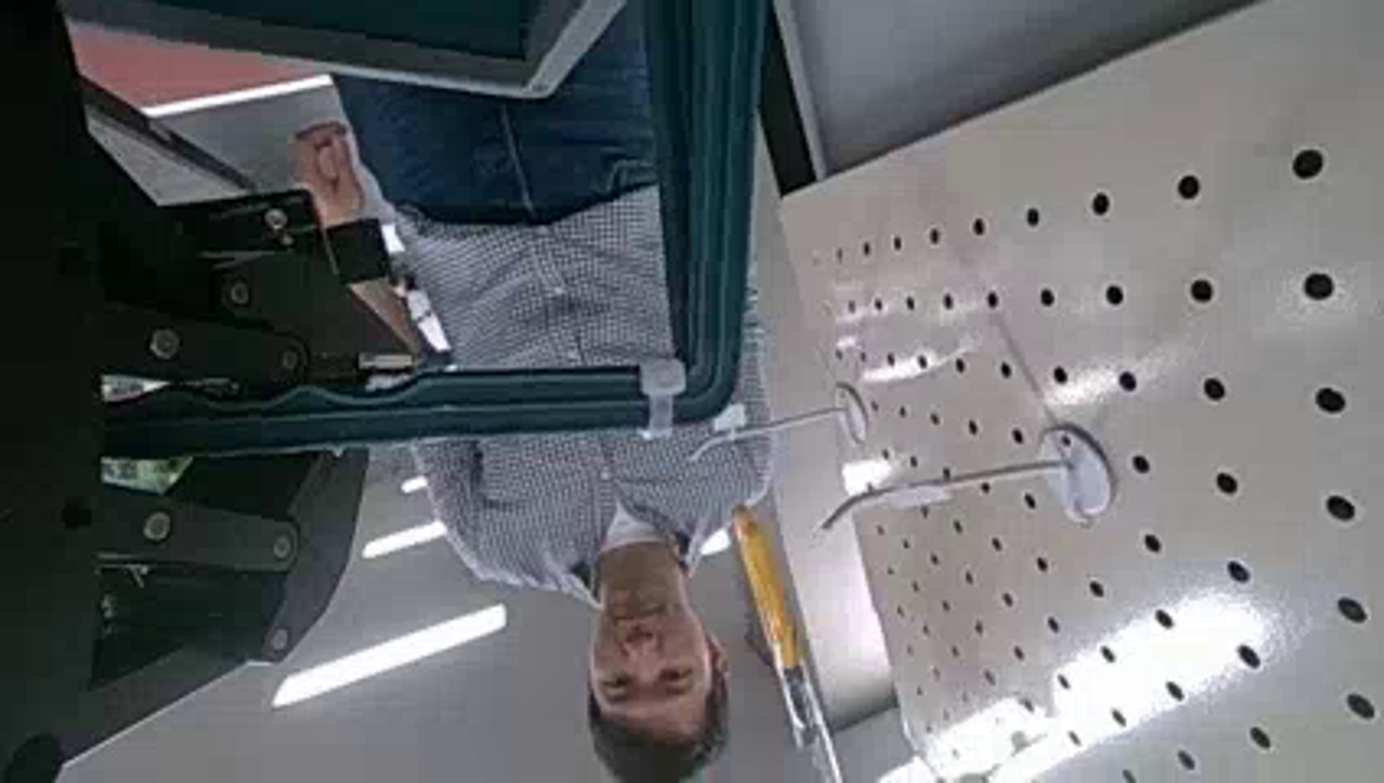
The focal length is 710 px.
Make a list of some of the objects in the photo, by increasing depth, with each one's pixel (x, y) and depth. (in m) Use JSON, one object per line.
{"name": "white pegboard", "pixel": [1170, 252], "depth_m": 0.202}
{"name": "white pegboard hook", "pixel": [1069, 461], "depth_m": 0.261}
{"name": "yellow tool", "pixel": [771, 601], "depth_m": 0.403}

